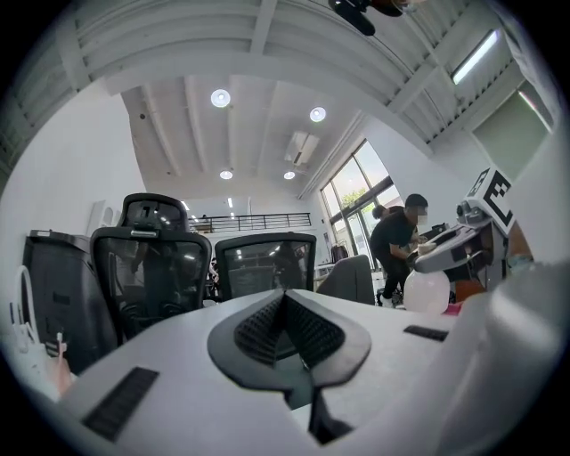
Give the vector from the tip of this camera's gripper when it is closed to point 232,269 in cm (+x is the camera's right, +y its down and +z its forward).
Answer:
(-23.2, 13.4, 42.0)

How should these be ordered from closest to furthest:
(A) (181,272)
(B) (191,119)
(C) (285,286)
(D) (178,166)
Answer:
(A) (181,272)
(C) (285,286)
(B) (191,119)
(D) (178,166)

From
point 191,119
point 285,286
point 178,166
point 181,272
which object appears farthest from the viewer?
point 178,166

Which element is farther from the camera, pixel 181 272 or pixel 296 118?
pixel 296 118

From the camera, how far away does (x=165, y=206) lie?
439 mm

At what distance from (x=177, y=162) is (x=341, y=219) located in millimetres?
7993

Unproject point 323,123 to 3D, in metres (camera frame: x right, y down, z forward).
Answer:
(1.518, -4.002, 4.396)

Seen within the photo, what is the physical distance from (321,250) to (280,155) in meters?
5.068

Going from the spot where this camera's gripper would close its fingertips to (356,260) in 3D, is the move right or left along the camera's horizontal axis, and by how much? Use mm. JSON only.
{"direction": "right", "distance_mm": 436}

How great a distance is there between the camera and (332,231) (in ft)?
21.149

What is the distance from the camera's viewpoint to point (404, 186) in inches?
112.87

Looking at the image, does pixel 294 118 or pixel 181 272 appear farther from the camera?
pixel 294 118

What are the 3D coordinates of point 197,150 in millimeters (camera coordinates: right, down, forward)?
(-3701, -3150, 4642)

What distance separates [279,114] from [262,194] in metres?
3.769

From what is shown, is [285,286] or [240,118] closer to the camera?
[285,286]

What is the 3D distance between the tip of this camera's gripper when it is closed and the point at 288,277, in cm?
56.3

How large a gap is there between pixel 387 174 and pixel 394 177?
0.593 metres

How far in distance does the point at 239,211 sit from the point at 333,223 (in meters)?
4.692

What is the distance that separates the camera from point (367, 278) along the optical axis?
771mm

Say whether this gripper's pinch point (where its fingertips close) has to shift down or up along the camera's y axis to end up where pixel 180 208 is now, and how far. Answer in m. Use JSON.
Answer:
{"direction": "up", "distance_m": 0.125}

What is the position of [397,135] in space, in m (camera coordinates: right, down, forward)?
(3.223, -2.568, 2.719)

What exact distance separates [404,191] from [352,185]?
8.039ft

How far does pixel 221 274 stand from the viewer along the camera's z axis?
50.9cm

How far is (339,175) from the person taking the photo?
5823 mm

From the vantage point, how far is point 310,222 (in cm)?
743.2

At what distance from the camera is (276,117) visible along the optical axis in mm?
4082

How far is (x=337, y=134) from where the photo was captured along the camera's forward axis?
4537 millimetres
